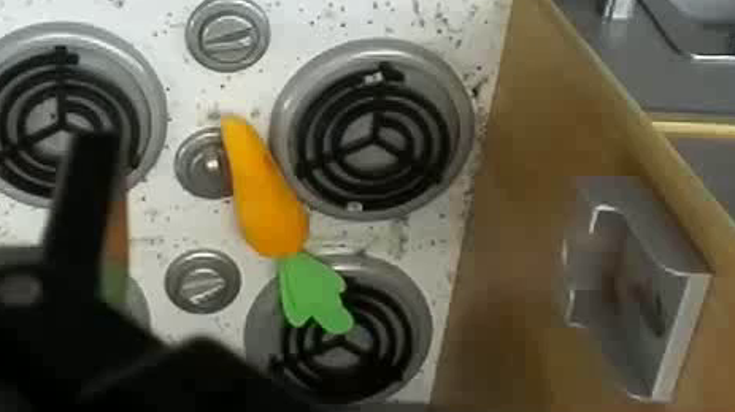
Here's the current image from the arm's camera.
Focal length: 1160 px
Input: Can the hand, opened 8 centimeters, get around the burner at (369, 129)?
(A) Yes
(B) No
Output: B
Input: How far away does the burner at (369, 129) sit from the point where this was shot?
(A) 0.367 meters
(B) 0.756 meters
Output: B
